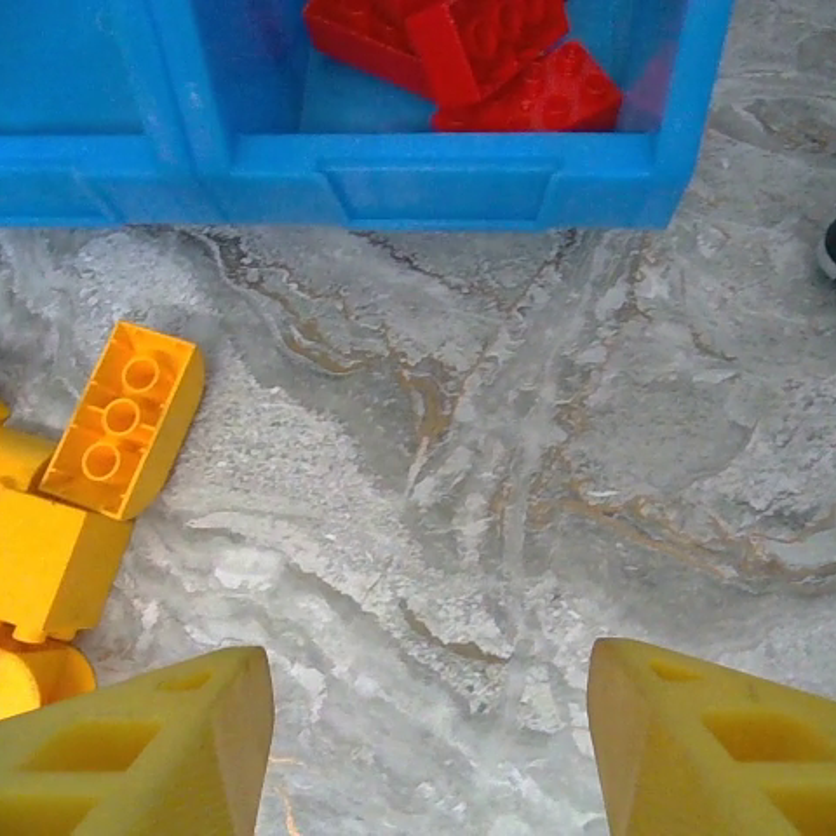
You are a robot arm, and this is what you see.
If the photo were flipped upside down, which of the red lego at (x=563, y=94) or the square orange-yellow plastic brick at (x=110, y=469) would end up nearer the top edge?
the square orange-yellow plastic brick
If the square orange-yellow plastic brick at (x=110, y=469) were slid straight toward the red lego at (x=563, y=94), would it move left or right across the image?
right
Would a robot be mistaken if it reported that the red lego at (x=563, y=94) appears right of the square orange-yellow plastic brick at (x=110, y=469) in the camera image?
no
